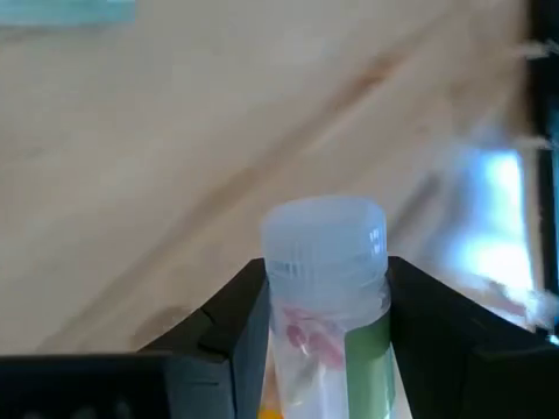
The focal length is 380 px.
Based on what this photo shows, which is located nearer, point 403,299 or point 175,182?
point 403,299

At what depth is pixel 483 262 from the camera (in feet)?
1.241

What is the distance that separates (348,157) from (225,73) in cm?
9.0

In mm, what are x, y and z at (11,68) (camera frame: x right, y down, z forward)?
(-77, -41, 111)

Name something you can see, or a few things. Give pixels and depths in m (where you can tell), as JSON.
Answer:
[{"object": "clear bottle", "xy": [326, 290]}, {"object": "cap", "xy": [325, 244], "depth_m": 0.080}]

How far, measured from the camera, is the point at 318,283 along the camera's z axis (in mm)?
82

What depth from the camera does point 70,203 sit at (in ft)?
0.411

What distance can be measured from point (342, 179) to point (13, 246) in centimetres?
15.6

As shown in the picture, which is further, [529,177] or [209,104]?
[529,177]

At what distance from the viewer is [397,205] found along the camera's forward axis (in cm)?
25.7

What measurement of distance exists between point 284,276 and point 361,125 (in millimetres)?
157

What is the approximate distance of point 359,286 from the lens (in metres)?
0.082

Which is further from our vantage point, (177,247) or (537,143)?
(537,143)

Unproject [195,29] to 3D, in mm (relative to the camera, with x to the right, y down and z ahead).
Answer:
(-32, -69, 146)

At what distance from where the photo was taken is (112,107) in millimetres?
130

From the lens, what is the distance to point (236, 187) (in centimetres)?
16.8

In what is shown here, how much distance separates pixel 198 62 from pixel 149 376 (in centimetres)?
13.6

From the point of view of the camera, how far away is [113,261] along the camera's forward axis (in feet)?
0.449
